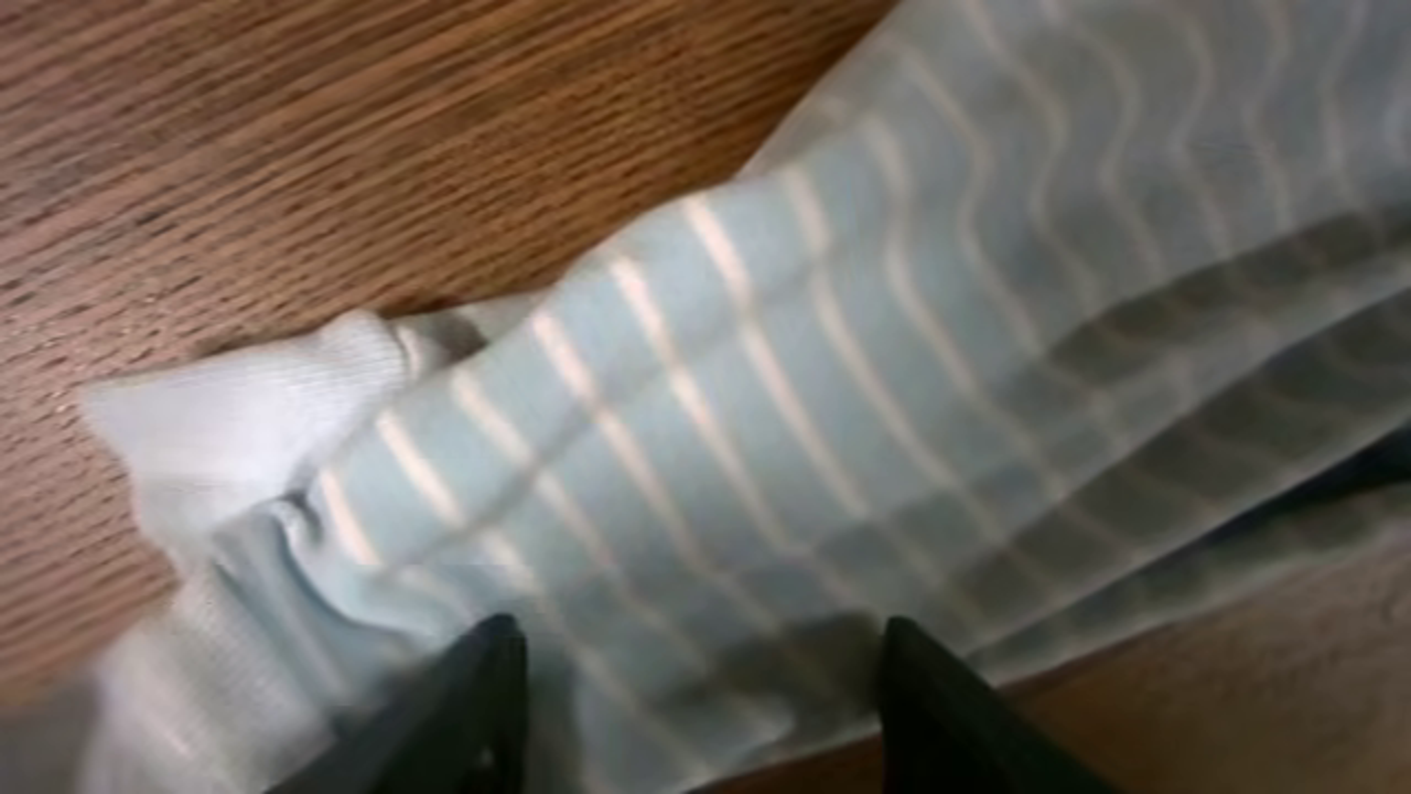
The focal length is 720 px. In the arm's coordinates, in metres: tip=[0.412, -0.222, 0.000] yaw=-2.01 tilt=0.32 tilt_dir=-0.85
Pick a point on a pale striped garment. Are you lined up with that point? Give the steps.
Pale striped garment: pixel (913, 387)
Spot straight below the gripper: (694, 628)
Gap right in the picture ≈ 0.030 m
Gap up in the picture ≈ 0.035 m
Picture right, in the arm's axes = (cos(yaw), sin(yaw)) = (cos(-2.01), sin(-2.01)) = (-0.425, -0.905)
Picture up, in the arm's axes = (-sin(yaw), cos(yaw)) = (0.905, -0.425)
Move = gap right * picture right + gap up * picture up = 0.030 * (-0.425, -0.905) + 0.035 * (0.905, -0.425) = (0.019, -0.042) m
Target = tip + move = (0.412, -0.222) + (0.019, -0.042) = (0.431, -0.264) m
Distance to move = sqrt(0.019^2 + (-0.042)^2) = 0.046 m
Lined up (within 0.02 m)? 0.046 >= 0.02, so no
